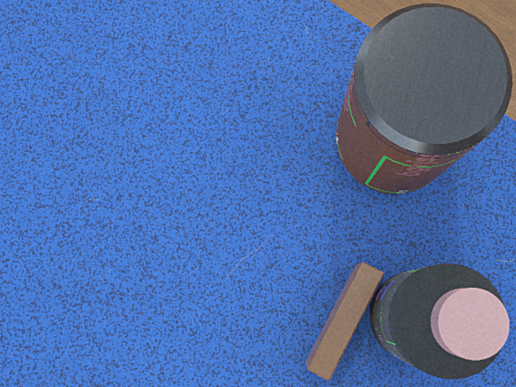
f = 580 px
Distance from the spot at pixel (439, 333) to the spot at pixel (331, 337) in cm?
~9 centimetres
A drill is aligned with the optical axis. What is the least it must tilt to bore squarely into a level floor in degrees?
~11°
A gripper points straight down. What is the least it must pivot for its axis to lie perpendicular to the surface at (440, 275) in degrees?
~58°
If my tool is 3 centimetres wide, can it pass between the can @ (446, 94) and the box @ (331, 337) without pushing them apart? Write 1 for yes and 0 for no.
1
